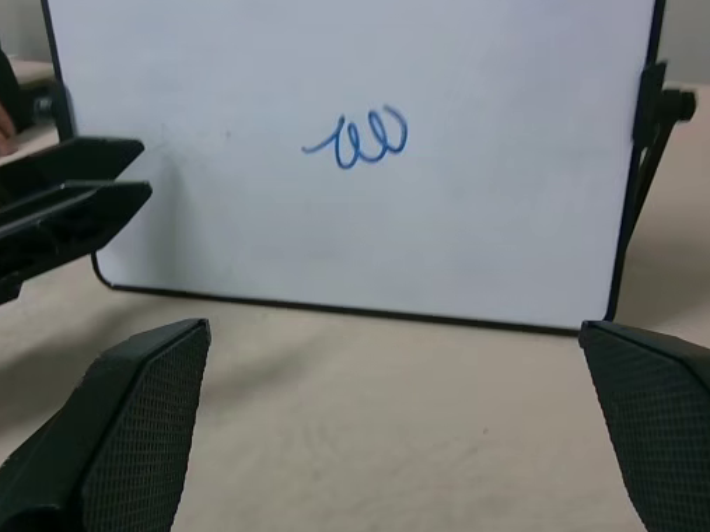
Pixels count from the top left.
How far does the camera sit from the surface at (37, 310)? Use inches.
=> 12.3
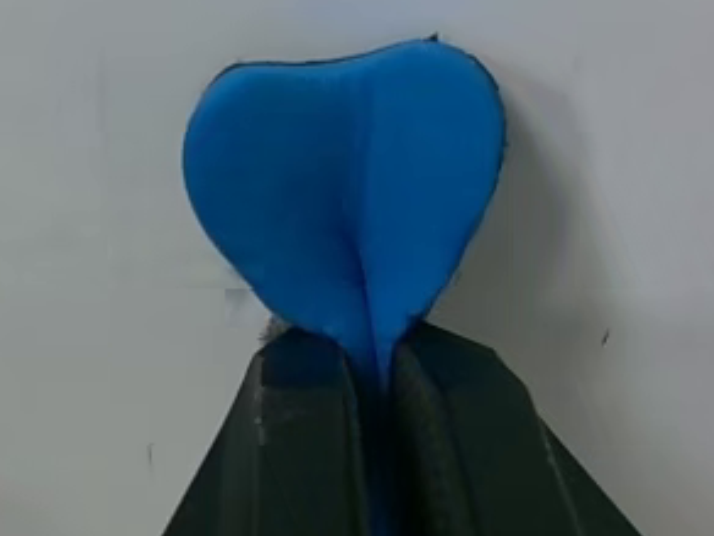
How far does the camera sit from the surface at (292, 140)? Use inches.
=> 3.5
